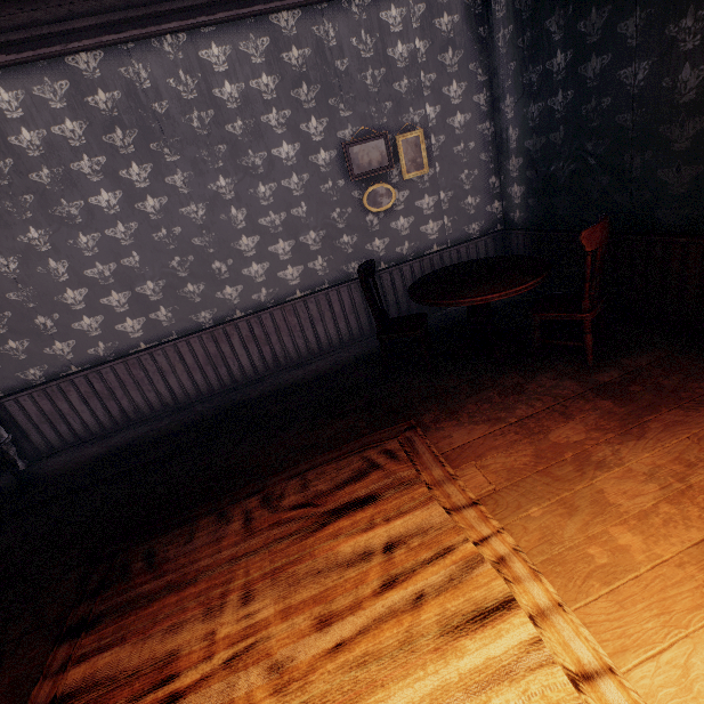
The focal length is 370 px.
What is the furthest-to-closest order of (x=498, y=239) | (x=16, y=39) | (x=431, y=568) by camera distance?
(x=498, y=239)
(x=16, y=39)
(x=431, y=568)

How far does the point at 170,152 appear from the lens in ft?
12.9

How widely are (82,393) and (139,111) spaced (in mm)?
3232

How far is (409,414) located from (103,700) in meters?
2.55

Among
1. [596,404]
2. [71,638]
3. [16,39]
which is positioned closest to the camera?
[71,638]

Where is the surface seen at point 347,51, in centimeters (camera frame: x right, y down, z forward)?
(-5, -334, 403)

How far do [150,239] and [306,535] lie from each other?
363 centimetres

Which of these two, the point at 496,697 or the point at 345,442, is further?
the point at 345,442

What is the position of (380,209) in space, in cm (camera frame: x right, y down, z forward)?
(37, -183, 466)

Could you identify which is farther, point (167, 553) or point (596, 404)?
point (596, 404)

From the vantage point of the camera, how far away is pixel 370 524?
230 cm

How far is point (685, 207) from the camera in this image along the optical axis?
2.99 metres

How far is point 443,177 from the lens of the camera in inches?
188

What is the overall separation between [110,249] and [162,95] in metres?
1.70

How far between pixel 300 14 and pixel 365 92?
3.18ft

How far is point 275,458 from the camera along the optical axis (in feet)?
10.7

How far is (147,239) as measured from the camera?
4.14 metres

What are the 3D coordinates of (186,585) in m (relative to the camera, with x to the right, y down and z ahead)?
(-1.02, 1.44, 2.28)

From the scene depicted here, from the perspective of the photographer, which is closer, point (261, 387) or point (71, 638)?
point (71, 638)

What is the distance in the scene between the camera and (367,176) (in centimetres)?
448

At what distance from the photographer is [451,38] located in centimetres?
425

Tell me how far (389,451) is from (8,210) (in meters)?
4.47

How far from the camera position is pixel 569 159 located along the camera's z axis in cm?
385
